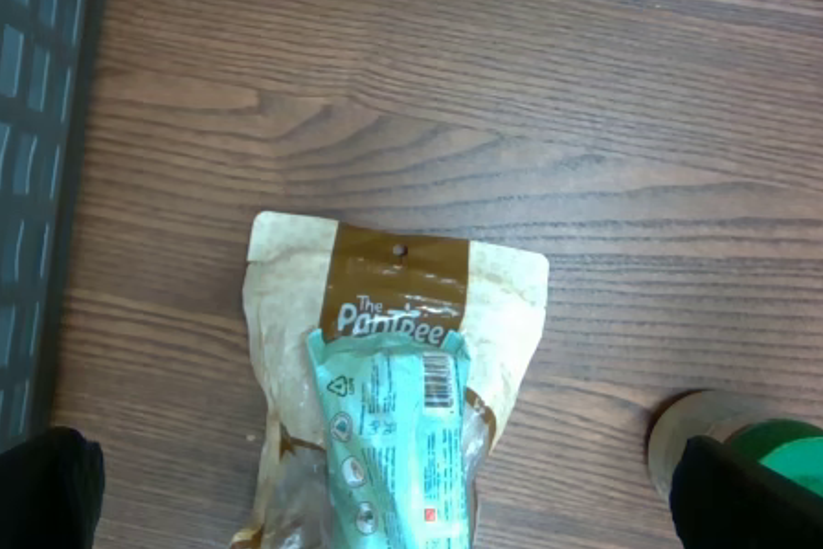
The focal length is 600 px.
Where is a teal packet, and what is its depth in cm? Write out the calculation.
Pixel: (392, 380)
Endpoints: (327, 458), (459, 454)
Span in the image = √((459 - 327)² + (458 - 454)²) = 132 px
True span ≈ 5.9 cm
Distance from the camera = focal length × true span / span in the image = 600 × 5.9 / 132 = 26.8 cm
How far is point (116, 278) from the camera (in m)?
0.318
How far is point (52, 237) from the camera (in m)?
0.279
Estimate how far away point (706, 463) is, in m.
0.087
